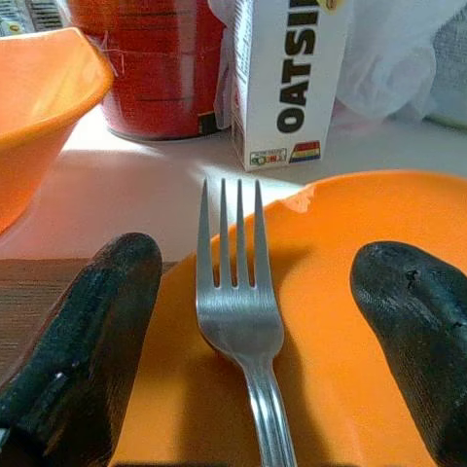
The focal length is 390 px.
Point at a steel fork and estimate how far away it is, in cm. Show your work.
Pixel: (237, 310)
Endpoints: (200, 329), (280, 317)
Span in the image = sqrt((280 - 200)^2 + (329 - 317)^2) = 81 px
Physical span ≈ 2.4 cm
Distance from the camera = focal length * physical span / span in the image = 390 * 2.4 / 81 = 11.6 cm
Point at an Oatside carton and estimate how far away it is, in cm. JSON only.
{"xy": [291, 78], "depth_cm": 18.4}
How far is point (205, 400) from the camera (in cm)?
10.1
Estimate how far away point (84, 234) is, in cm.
17.0
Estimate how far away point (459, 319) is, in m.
0.067
